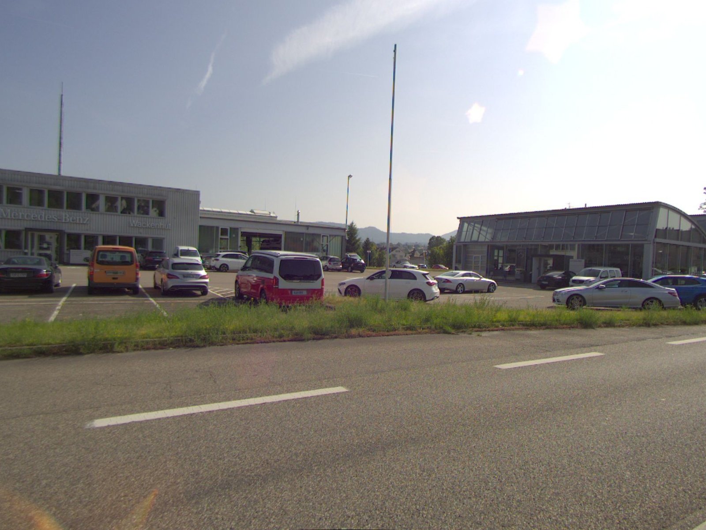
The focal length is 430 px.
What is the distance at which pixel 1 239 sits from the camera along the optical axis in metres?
38.5

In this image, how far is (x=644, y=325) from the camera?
44.7 feet

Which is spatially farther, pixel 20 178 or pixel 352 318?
pixel 20 178

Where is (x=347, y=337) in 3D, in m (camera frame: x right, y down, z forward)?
(-0.14, 1.59, 9.95)

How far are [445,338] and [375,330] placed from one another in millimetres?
1702

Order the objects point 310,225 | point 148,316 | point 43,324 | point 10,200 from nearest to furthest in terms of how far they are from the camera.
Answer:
1. point 43,324
2. point 148,316
3. point 10,200
4. point 310,225

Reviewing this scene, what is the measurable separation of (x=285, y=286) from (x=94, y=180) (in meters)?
28.2

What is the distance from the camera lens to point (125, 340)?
809cm

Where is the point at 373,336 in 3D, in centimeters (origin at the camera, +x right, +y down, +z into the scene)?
(47, 160, 1002)

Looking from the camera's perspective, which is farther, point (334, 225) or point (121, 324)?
point (334, 225)

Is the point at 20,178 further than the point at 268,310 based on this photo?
Yes

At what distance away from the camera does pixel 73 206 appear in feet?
124

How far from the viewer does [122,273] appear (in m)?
16.4

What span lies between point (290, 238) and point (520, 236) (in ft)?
79.2

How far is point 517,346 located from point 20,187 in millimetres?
36754

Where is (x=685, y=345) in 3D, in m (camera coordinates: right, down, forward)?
(7.37, 1.71, 9.68)

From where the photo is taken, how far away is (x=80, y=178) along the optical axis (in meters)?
33.7

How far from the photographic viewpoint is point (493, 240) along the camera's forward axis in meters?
45.4

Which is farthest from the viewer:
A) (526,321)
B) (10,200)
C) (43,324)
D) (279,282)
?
(10,200)

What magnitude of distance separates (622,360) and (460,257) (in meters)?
42.6

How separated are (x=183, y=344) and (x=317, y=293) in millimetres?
6431

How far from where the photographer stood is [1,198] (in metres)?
36.6

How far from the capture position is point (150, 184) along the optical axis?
36.3 metres
